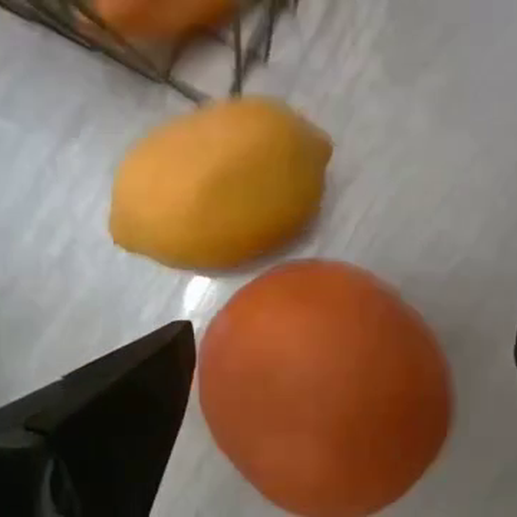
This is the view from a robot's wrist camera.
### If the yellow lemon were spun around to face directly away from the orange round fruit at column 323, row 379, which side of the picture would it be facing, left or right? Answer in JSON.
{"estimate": "left"}

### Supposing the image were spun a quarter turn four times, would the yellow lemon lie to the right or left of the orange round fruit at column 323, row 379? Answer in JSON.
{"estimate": "left"}

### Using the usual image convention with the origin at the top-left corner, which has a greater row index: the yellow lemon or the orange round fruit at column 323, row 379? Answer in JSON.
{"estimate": "the orange round fruit"}

